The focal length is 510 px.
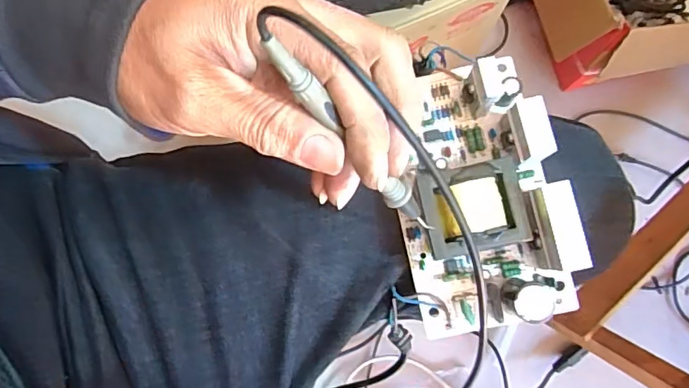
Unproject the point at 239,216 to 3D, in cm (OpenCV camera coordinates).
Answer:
(-6.7, 1.4, 32.5)

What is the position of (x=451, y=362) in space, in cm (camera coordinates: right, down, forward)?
(16.0, 25.1, 76.5)

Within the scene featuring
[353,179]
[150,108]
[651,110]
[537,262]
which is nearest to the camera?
[150,108]

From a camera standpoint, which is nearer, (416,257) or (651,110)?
(416,257)

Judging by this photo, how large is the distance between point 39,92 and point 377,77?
17.5 centimetres

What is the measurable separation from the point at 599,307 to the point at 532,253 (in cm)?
44.0

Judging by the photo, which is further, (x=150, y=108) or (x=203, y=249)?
(x=203, y=249)

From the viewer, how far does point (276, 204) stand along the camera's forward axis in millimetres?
322

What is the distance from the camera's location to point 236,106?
20.1cm

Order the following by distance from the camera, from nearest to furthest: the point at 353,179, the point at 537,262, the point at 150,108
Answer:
the point at 150,108 < the point at 353,179 < the point at 537,262

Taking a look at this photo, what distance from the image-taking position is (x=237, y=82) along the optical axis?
0.668 feet

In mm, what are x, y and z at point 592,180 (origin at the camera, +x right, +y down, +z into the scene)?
(152, -8, 316)

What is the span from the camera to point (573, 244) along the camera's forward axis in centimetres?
26.4

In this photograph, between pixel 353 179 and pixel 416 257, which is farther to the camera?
pixel 416 257

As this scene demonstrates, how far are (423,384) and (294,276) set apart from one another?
484 millimetres

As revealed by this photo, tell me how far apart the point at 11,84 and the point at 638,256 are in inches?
28.41

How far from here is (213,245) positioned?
327 millimetres

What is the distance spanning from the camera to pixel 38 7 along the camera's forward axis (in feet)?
0.732

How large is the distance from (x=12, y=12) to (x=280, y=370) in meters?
0.245

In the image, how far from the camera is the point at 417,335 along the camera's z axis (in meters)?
0.771

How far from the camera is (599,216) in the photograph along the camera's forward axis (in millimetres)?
313

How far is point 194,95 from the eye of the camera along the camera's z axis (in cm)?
19.9

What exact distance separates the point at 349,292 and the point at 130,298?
14.0 cm
